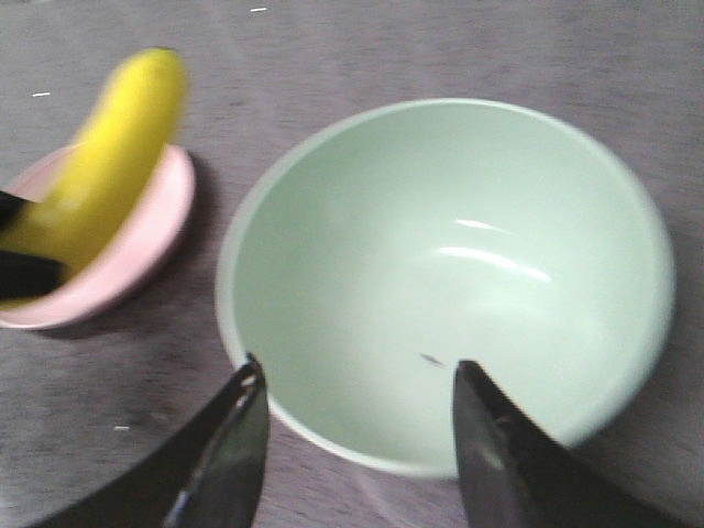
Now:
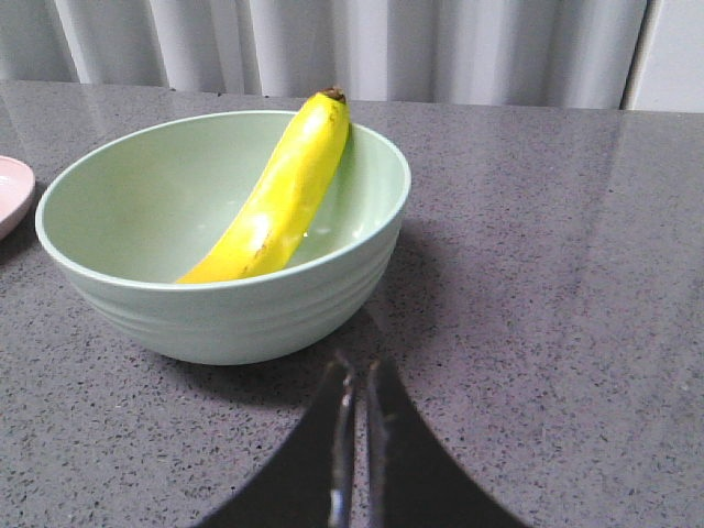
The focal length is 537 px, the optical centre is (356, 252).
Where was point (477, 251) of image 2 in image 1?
out of view
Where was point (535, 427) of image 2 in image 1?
out of view
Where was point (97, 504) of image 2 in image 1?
out of view
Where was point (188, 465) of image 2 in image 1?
out of view
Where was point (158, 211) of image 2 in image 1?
[328, 237]
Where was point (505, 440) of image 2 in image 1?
out of view
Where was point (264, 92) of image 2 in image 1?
out of view
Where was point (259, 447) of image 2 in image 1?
out of view
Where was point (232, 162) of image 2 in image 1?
[402, 167]
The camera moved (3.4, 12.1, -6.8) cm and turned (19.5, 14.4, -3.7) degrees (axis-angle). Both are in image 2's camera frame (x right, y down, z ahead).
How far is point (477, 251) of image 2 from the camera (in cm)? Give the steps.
Match in image 1: out of view, so can't triangulate
Estimated depth ≈ 39.7 cm
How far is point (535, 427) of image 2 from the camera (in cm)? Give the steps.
Match in image 1: out of view, so can't triangulate
Estimated depth ≈ 27.1 cm
